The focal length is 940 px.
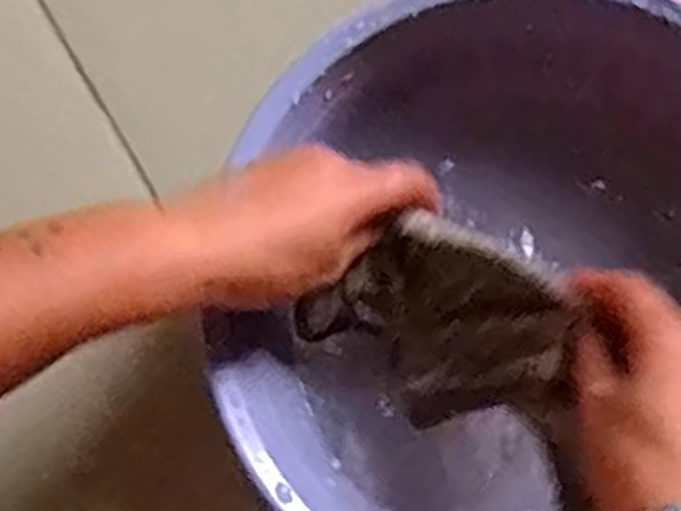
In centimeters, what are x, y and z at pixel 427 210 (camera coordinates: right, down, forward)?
(4.4, -2.3, 47.1)

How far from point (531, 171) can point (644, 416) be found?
238mm

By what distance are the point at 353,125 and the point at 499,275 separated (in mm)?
131

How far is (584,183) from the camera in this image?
0.549 meters

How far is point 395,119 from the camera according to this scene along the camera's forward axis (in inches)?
21.42

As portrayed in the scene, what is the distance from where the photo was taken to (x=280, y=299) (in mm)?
415

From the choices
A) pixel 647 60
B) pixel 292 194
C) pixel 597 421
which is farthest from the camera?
pixel 647 60

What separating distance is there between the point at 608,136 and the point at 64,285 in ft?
1.065

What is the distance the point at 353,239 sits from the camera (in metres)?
0.444

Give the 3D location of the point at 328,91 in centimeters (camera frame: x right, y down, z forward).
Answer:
(-0.6, -8.7, 50.5)

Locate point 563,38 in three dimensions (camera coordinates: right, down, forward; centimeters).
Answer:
(12.7, -12.3, 52.7)

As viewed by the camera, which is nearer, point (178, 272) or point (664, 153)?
point (178, 272)

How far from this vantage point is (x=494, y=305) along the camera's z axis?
463 millimetres

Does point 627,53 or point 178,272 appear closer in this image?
point 178,272

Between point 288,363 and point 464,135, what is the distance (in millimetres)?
168

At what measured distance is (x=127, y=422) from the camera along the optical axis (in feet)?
1.914

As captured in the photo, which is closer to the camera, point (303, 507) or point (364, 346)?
point (303, 507)

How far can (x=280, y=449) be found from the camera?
46.5 centimetres

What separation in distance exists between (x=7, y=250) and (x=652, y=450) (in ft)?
0.818

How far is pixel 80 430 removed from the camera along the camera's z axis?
57.7cm

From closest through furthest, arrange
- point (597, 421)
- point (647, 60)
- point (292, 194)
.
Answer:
point (597, 421)
point (292, 194)
point (647, 60)

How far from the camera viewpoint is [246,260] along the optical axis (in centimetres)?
39.7

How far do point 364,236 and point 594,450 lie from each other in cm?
15.6
